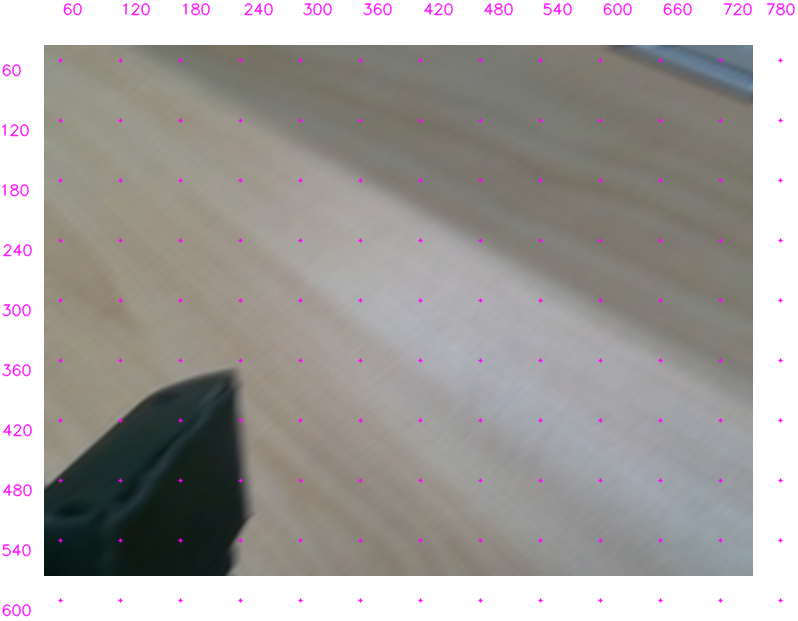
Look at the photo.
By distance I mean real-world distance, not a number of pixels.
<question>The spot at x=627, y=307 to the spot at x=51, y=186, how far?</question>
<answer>18.6 cm</answer>
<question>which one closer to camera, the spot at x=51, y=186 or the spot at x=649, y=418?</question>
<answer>the spot at x=649, y=418</answer>
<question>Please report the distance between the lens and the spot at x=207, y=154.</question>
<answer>23.6 cm</answer>
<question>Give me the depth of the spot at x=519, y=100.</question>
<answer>22.9 cm</answer>
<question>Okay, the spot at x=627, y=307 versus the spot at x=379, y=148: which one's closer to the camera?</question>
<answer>the spot at x=627, y=307</answer>
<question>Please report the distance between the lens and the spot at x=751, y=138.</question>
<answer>20.5 cm</answer>
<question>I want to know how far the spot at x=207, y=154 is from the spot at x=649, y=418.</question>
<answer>16.3 cm</answer>
